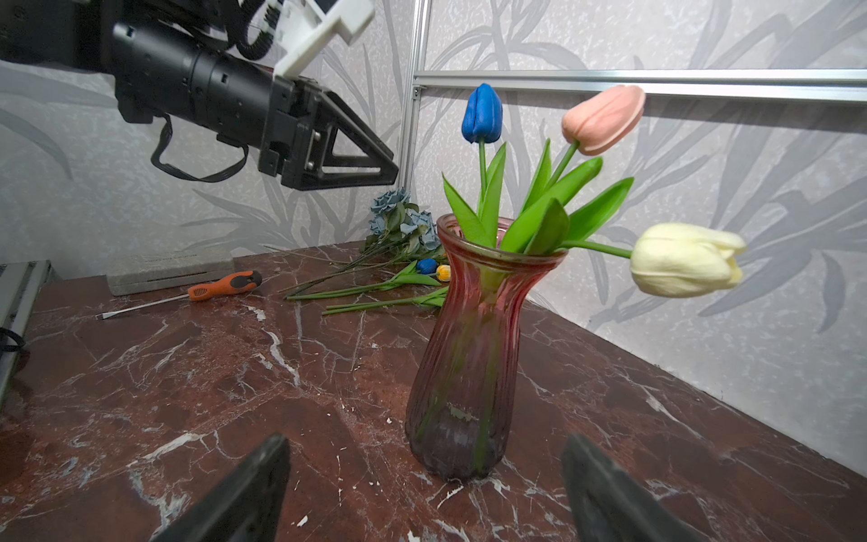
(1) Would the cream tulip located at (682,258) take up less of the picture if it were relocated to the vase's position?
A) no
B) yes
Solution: B)
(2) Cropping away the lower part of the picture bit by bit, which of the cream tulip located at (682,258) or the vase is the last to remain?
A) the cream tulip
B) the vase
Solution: A)
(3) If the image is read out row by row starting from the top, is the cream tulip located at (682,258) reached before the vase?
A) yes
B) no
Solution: A)
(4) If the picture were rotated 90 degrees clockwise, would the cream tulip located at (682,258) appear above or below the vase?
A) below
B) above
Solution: A)
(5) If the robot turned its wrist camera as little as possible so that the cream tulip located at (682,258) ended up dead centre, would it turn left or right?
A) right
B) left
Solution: A)
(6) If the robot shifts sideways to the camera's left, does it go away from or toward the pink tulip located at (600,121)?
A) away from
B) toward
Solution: A)
